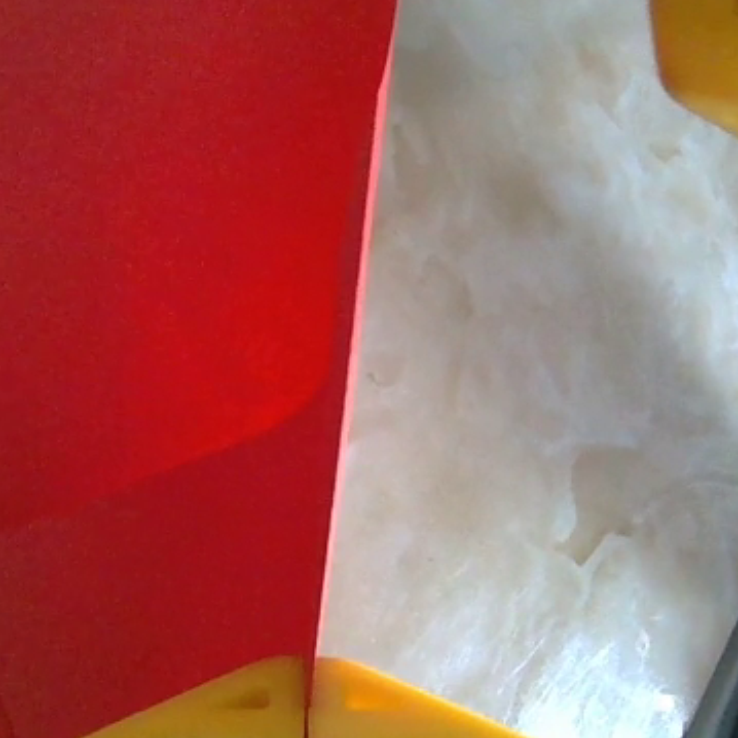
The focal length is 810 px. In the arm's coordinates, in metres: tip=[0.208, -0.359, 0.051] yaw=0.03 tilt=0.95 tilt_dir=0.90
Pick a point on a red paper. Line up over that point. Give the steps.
Red paper: at (95, 122)
Where the gripper would land: (152, 675)
Gap right in the picture: about -0.016 m
Gap up in the picture: about 0.083 m
Picture right, in the arm's axes = (cos(yaw), sin(yaw)) = (cos(0.03), sin(0.03)) = (1.000, 0.030)
Picture up, in the arm's axes = (-sin(yaw), cos(yaw)) = (-0.030, 1.000)
Move = gap right * picture right + gap up * picture up = -0.016 * (1.000, 0.030) + 0.083 * (-0.030, 1.000) = (-0.018, 0.083) m
Target = tip + move = (0.208, -0.359) + (-0.018, 0.083) = (0.190, -0.276) m
Distance to move = sqrt((-0.018)^2 + 0.083^2) = 0.085 m
Already lined up (within 0.02 m)? 0.085 >= 0.02, so no
